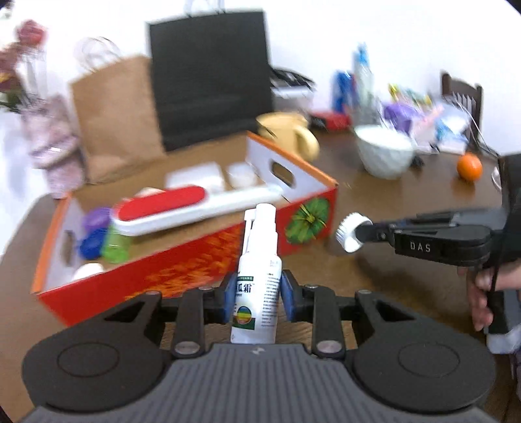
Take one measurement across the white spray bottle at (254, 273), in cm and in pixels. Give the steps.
Physical size ~ 2.5 cm
Edges: (237, 272), (280, 276)
Size in the image = sqrt((280 - 237)**2 + (276 - 272)**2) = 43 px
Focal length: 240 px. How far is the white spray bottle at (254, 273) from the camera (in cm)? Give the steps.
Depth = focal length * physical size / size in the image = 240 * 2.5 / 43 = 14.0 cm
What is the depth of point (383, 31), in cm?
55.6
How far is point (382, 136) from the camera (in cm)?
41.2
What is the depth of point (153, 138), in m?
0.481
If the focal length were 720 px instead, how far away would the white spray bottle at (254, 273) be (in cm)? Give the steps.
Depth = focal length * physical size / size in the image = 720 * 2.5 / 43 = 41.9 cm
